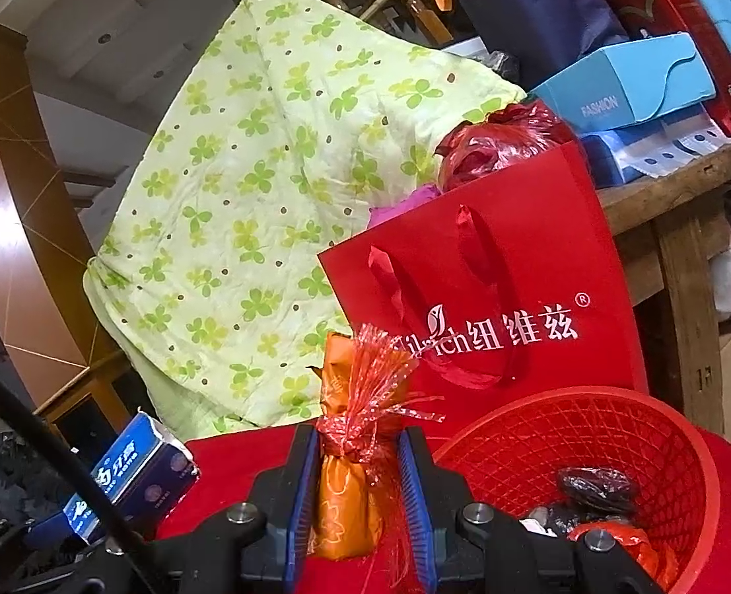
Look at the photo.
Tell me the distance from the viewpoint to the toothpaste box seen at 131,477. I need it in centimeters. Leave out the unit.
17.6
Is pixel 170,19 located more distant from the camera compared to pixel 339,316?
Yes.
Now find how far pixel 170,19 is from pixel 316,412. I need it in centimeters. Leave out the unit.
304.7
How far from the camera would you say pixel 316,412 is in centimeters? Leave out the unit.
104.9
depth from camera for pixel 249,102
I need it in centimeters. Leave out the unit.
118.5
Checking: how far is pixel 338,308 from my camera right now in centimeters? Leave out the unit.
118.4
